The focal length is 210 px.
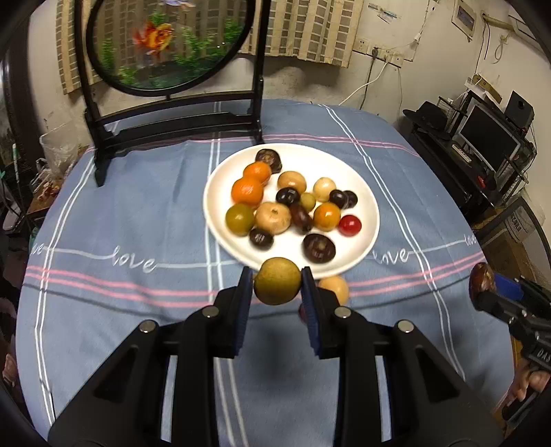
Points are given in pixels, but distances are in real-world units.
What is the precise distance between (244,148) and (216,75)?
2.323 feet

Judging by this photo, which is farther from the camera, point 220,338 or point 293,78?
point 293,78

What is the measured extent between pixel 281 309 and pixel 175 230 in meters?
0.176

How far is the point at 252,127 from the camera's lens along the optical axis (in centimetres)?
40.4

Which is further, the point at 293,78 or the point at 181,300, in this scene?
the point at 293,78

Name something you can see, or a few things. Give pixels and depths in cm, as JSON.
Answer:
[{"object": "green-yellow fruit", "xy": [277, 280], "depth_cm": 11.3}]

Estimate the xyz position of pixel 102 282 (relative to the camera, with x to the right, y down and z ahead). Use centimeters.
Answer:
(-22.9, 8.6, 20.1)

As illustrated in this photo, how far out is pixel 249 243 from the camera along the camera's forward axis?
266mm

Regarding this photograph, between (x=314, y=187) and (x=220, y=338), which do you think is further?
(x=314, y=187)

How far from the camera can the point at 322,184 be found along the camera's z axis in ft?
1.018

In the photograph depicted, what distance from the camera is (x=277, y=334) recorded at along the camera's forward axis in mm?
209

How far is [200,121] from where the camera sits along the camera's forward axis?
0.373m

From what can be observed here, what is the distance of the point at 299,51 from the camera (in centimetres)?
66.8

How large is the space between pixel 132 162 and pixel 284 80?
86.6cm

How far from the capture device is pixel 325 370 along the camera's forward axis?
7.29 inches

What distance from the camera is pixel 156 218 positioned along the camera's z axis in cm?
27.8

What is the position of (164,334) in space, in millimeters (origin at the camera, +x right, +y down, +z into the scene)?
(-46, 49, 70)

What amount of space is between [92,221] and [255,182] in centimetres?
28.3
